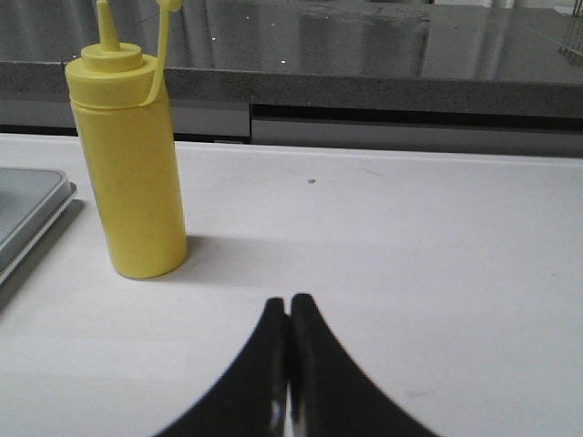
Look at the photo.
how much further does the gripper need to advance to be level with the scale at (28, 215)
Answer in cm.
24.7
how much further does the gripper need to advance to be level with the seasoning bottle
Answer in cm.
19.7
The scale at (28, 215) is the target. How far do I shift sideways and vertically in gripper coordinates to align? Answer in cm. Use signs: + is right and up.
-21.9, -6.5
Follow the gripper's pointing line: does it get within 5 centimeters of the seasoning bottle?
Nope.
